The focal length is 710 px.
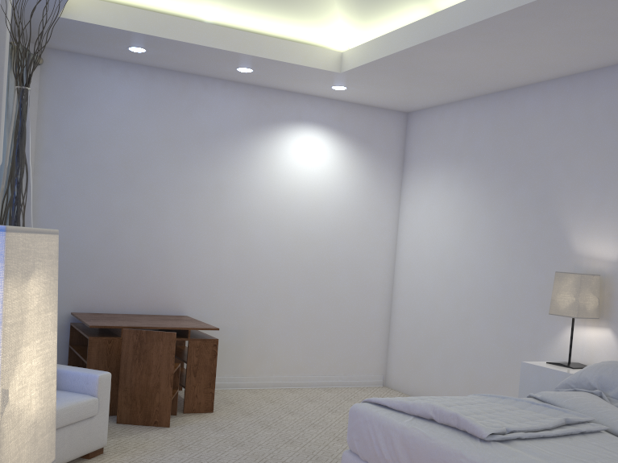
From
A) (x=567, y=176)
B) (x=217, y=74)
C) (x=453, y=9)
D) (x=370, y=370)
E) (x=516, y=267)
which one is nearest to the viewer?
(x=453, y=9)

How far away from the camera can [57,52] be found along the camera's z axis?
5169 mm

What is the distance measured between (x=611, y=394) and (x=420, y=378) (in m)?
2.42

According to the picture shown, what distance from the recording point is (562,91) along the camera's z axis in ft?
16.4

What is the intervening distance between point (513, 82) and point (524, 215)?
0.95 m

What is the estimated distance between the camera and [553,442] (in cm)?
278

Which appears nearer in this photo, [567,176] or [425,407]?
[425,407]

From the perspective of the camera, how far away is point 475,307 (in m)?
5.55

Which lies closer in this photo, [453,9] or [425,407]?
[425,407]

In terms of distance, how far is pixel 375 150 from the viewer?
253 inches

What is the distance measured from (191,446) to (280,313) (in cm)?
207

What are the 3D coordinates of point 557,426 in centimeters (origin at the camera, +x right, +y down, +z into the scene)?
(102, 81, 295)

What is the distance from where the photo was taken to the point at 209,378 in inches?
194

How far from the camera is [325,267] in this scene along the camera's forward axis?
6.21 m

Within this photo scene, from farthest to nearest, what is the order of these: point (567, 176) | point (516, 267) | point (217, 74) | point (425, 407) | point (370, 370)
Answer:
point (370, 370)
point (217, 74)
point (516, 267)
point (567, 176)
point (425, 407)

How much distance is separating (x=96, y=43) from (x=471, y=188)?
118 inches

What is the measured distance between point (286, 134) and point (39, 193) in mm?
2052

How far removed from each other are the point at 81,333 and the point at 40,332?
4120 millimetres

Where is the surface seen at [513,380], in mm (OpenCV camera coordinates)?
(1464, 1069, 5123)

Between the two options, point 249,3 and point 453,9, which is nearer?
point 453,9

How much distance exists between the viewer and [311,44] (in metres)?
5.35

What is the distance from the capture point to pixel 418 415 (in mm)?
3048

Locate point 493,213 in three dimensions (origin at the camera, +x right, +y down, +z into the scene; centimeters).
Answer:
(139, -13, 547)
